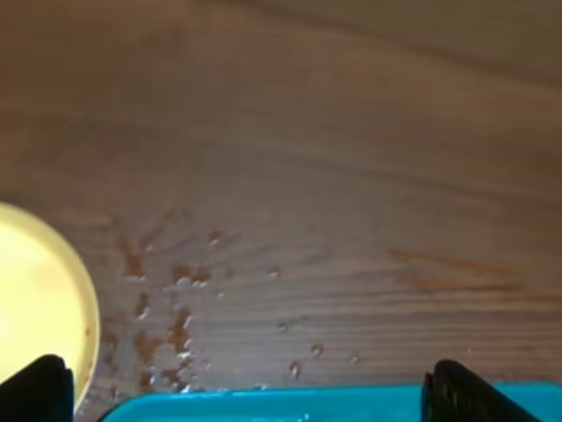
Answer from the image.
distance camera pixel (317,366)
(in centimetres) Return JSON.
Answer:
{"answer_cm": 45}
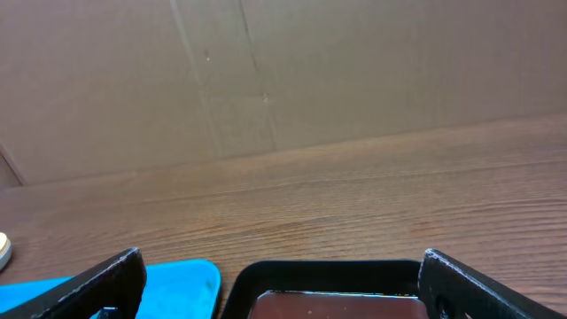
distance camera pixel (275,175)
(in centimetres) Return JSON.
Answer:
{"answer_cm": 56}
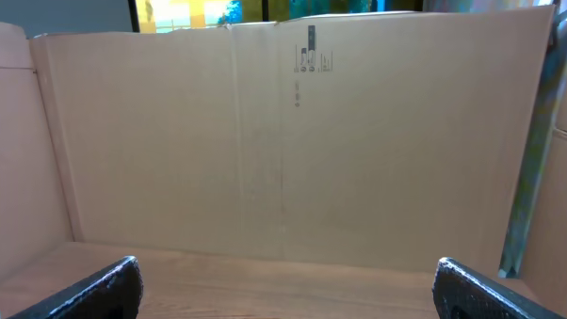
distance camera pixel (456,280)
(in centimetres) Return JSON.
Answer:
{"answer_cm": 8}
